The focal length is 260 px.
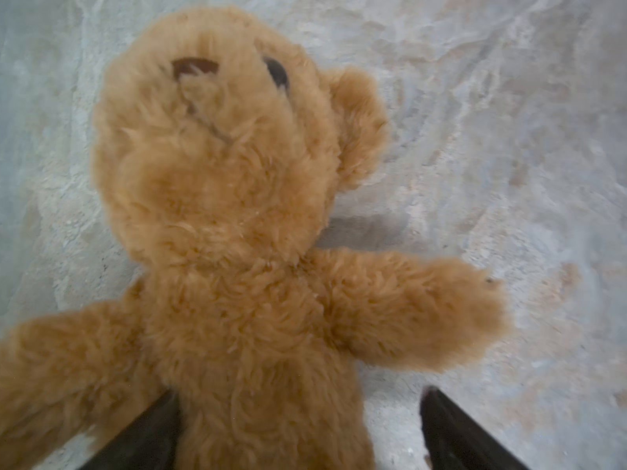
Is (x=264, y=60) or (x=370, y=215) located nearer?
(x=264, y=60)

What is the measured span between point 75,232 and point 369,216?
0.196 metres

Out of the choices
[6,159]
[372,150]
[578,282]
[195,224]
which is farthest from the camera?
[6,159]

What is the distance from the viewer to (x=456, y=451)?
0.230 feet

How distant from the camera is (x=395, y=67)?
193 mm

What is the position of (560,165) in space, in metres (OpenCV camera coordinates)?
(0.153, -0.040, 0.173)

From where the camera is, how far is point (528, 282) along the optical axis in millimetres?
157

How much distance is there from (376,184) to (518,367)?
0.125 metres

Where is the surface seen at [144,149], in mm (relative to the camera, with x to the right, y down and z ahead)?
(-57, -26, 86)

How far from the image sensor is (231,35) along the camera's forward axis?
0.092 metres

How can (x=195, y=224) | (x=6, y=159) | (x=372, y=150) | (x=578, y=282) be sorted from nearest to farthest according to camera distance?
(x=195, y=224), (x=372, y=150), (x=578, y=282), (x=6, y=159)

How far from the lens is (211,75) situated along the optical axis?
87 millimetres

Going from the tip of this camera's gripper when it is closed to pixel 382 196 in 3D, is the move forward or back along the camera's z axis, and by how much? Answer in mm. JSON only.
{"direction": "forward", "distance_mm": 80}

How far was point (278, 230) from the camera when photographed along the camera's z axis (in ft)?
0.318

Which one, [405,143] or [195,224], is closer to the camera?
[195,224]

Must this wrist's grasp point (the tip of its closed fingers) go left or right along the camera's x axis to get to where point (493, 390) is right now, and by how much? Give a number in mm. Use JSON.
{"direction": "right", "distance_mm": 103}

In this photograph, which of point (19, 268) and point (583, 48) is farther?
point (583, 48)

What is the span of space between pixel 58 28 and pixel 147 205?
243mm

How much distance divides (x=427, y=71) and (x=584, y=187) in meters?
0.119

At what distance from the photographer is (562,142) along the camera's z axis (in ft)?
0.580

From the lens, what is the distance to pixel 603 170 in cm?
17.2

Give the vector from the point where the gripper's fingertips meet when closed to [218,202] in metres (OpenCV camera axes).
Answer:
(-0.028, -0.067, 0.001)

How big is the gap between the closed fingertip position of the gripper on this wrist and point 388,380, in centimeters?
7.5

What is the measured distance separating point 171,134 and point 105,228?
12.8cm

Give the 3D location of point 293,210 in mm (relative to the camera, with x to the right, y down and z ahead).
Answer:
(-8, -8, 99)

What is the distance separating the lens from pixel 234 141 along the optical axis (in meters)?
0.089

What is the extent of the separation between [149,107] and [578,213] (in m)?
0.228
